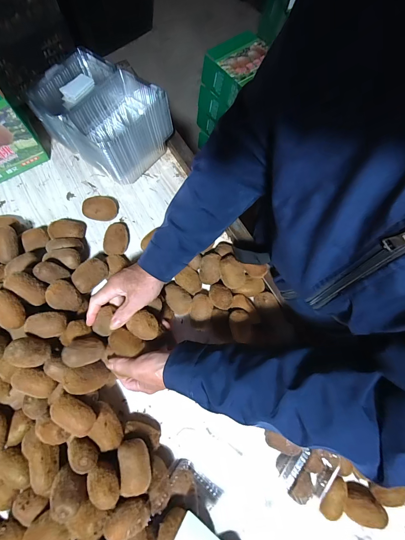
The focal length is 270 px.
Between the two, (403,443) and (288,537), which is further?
(288,537)

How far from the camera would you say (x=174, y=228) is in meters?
0.39

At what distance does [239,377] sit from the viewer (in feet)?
1.08

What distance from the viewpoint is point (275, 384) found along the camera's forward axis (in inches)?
12.30

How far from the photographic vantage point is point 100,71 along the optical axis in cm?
52.0

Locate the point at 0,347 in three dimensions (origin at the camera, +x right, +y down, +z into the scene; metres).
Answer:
(-0.314, 0.118, 0.394)

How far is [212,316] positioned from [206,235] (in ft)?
0.49

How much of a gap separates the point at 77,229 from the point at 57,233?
0.04 m

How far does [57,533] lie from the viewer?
373mm

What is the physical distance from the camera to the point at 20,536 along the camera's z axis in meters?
0.39

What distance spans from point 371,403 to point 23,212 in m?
0.66

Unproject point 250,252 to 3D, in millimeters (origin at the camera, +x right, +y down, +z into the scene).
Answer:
(72, -30, 437)

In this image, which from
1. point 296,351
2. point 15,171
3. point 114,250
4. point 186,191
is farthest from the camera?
point 15,171

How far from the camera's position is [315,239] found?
27.9cm

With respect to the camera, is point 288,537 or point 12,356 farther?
point 288,537

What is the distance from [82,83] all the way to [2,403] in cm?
61.6

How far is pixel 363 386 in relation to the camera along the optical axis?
0.28m

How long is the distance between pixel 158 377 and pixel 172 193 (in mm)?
375

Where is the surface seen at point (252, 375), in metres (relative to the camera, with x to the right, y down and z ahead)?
(0.054, 0.118, 0.325)

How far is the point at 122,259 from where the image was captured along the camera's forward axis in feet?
1.69

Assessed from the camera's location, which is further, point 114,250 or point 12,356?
point 114,250

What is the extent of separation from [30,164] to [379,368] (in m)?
0.71

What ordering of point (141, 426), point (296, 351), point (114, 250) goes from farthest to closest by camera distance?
point (114, 250) → point (141, 426) → point (296, 351)
